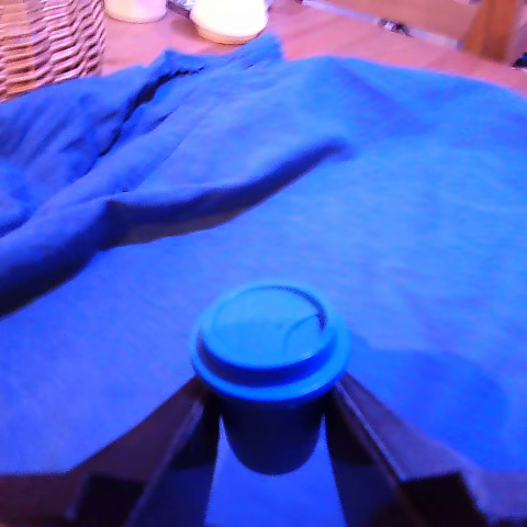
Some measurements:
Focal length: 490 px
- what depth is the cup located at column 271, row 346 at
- Approximately 103 mm
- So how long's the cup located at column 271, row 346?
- Approximately 44 mm
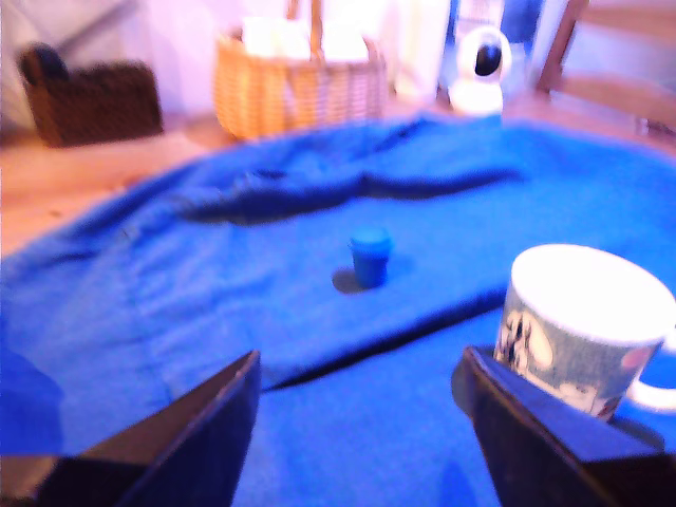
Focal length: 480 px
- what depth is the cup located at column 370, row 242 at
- Approximately 354 mm
